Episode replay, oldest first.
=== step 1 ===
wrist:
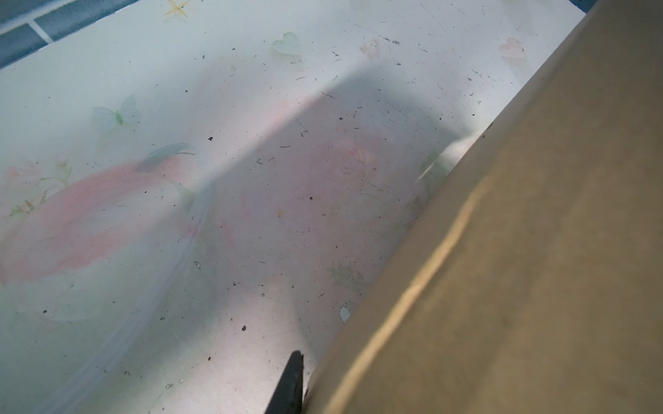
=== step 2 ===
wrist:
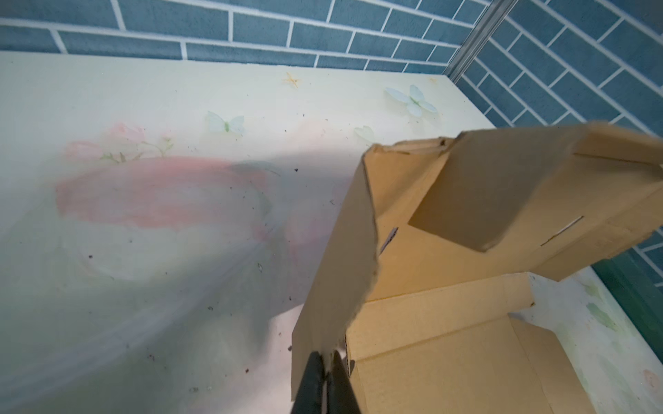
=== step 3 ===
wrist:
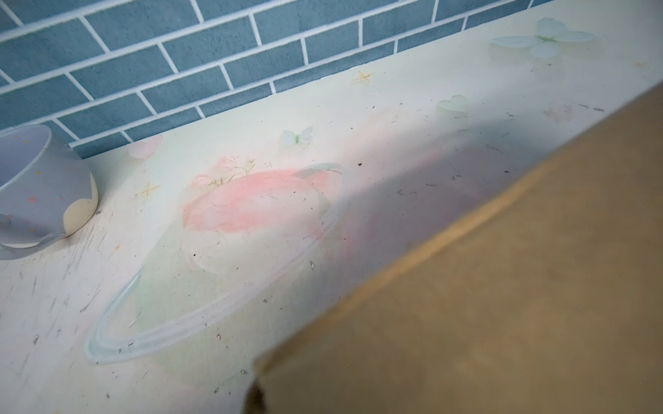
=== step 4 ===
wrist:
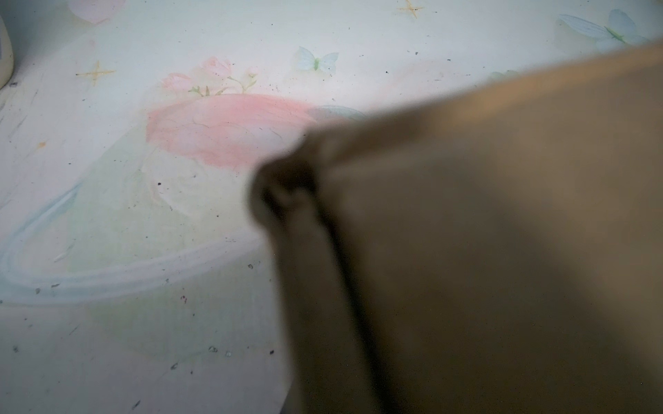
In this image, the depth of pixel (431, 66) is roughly 0.241 metres.
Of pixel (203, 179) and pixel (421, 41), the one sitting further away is pixel (421, 41).
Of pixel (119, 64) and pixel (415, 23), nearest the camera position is pixel (119, 64).
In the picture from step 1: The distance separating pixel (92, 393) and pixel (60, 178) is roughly 0.183 metres.
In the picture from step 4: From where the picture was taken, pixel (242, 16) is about 0.251 metres away.
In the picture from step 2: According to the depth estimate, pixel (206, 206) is 0.219 metres from the camera.
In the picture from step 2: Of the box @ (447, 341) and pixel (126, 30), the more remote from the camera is pixel (126, 30).
